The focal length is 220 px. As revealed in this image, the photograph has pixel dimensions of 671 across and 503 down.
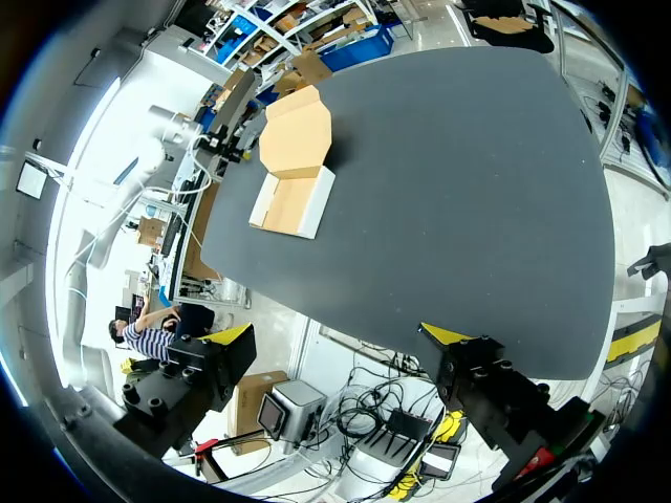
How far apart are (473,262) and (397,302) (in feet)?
0.391

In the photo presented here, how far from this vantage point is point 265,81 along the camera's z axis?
2.384 m

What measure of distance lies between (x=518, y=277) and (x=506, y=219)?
0.078 m

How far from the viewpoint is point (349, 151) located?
1.389ft

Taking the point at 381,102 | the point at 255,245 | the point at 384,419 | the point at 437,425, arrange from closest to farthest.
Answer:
the point at 381,102
the point at 255,245
the point at 437,425
the point at 384,419

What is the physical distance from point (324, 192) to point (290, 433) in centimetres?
118.8

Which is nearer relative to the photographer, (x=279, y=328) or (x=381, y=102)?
(x=381, y=102)

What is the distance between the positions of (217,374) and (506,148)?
40.8 centimetres

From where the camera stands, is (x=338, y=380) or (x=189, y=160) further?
(x=189, y=160)

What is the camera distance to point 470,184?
0.269 meters

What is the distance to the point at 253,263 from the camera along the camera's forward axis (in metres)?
0.528

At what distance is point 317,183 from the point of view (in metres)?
0.400

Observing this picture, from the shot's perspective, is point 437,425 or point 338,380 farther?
point 338,380

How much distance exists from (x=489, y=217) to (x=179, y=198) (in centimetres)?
168.4

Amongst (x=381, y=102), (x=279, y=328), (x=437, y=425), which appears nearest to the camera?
(x=381, y=102)

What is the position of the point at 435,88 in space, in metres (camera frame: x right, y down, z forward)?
(0.202, -0.339, 0.332)

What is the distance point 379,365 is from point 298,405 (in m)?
0.449

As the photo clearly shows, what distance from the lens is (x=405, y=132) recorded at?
35.4 cm

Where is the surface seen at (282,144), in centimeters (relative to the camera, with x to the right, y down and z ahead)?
(-12.7, -24.7, 45.3)

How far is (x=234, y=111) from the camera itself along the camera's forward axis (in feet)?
5.829

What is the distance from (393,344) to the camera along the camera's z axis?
11.30 inches

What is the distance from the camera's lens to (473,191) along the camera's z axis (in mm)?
265

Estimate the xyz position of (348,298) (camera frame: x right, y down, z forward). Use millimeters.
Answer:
(17, 73, 348)
